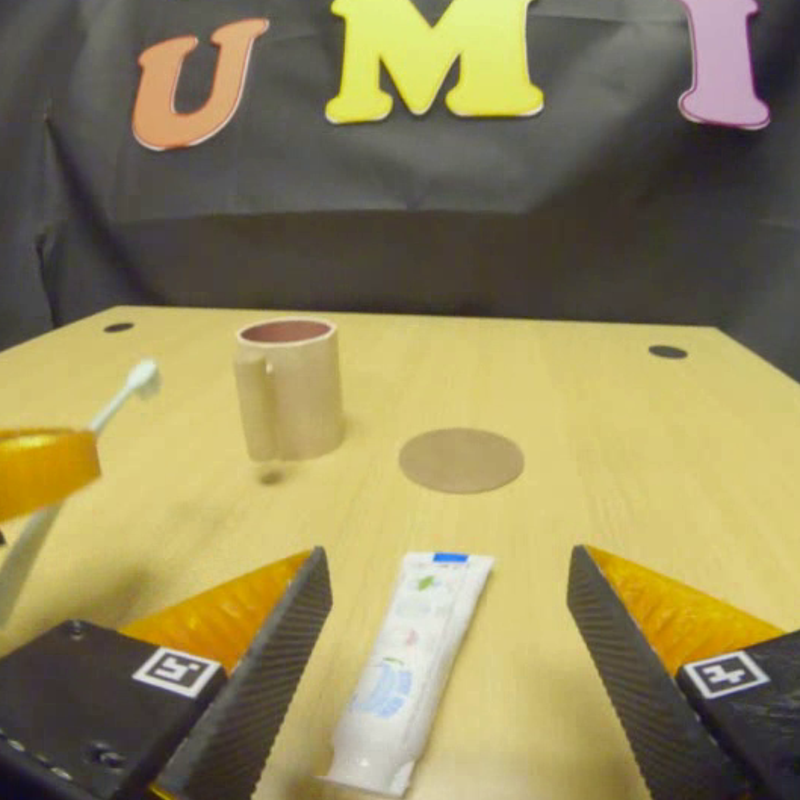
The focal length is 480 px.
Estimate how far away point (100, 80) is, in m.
0.742
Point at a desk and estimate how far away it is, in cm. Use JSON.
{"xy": [697, 495], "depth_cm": 29.8}
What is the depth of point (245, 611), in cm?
9.7
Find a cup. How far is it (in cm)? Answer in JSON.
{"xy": [288, 389], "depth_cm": 33.3}
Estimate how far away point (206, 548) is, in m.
0.238
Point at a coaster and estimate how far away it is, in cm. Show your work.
Position in the image: (463, 462)
Edges: (400, 460), (524, 460)
Apparent span = 524 - 400 = 124 px
True span ≈ 9.4 cm
Depth = focal length · true span / apparent span = 480 · 9.4 / 124 = 36.4 cm
